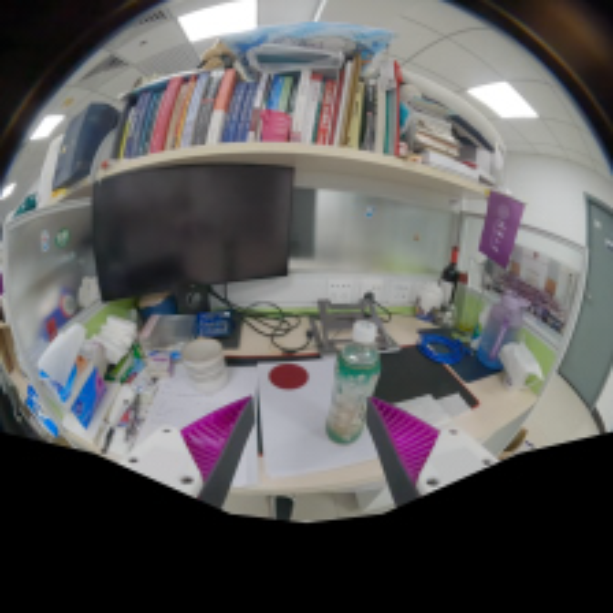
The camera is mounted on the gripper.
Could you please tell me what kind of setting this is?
A cluttered office desk
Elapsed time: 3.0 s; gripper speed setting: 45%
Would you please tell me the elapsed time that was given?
3.0 s
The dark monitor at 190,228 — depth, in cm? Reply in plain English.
Measured from the camera, the dark monitor at 190,228 is 52.6 centimetres away.
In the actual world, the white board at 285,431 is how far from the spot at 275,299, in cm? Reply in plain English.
The distance separating the white board at 285,431 and the spot at 275,299 is roughly 46.8 centimetres.
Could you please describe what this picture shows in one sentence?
A gripper with two magenta ribbed fingers reaches toward a bottle on a cluttered desk, with a dark monitor and a shelf of books behind it.
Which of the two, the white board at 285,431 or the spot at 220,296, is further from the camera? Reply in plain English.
Of the white board at 285,431 and the spot at 220,296, the one sitting further away is the spot at 220,296.
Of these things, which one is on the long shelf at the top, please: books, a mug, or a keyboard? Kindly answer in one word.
Books
